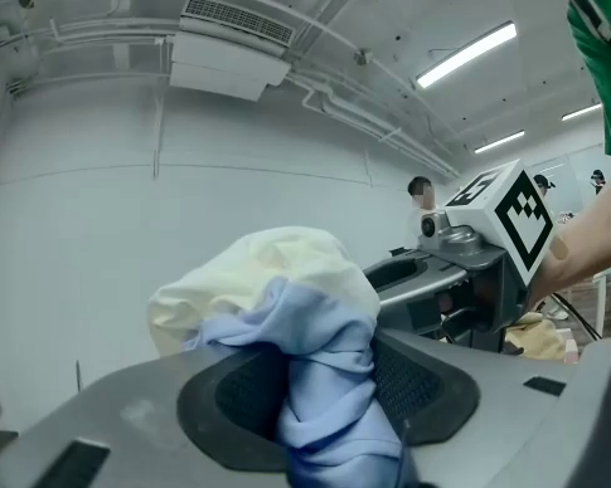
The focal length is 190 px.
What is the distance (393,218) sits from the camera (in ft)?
9.41

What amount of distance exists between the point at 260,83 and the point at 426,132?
379.2 centimetres

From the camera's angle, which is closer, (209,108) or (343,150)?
(209,108)

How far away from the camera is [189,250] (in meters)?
1.36

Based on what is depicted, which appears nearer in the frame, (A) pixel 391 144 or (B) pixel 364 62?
(B) pixel 364 62

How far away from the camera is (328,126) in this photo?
96.08 inches

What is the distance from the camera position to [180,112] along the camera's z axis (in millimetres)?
1415

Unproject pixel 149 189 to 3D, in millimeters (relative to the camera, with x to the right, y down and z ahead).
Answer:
(-1223, -411, 1249)

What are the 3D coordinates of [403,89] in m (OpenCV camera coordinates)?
(1.601, -2.614, 2.399)

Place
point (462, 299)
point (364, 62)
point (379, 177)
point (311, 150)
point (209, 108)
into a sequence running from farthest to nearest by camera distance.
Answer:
point (379, 177), point (311, 150), point (209, 108), point (364, 62), point (462, 299)

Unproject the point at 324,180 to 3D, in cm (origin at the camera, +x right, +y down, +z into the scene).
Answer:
(22.1, -76.9, 221.3)

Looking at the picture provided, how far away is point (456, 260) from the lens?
114mm

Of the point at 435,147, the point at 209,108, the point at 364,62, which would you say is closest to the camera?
the point at 364,62

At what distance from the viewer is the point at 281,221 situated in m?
1.82

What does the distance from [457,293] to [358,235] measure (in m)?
2.31

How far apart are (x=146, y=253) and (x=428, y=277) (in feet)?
5.38

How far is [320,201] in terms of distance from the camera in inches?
83.49

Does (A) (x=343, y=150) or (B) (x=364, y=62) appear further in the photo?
(A) (x=343, y=150)

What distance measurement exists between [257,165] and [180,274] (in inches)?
47.18

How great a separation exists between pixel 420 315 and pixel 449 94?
14.486 feet

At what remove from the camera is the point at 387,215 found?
2786 millimetres

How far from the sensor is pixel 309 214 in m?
2.01

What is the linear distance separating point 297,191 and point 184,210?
110.2 cm
